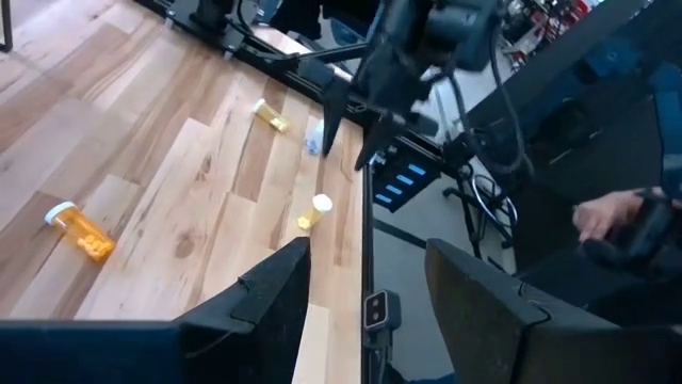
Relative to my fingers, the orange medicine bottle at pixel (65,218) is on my left.
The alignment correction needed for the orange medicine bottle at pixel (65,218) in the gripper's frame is 282 mm to the left and 79 mm down.
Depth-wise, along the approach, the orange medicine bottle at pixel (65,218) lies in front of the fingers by 208 mm.
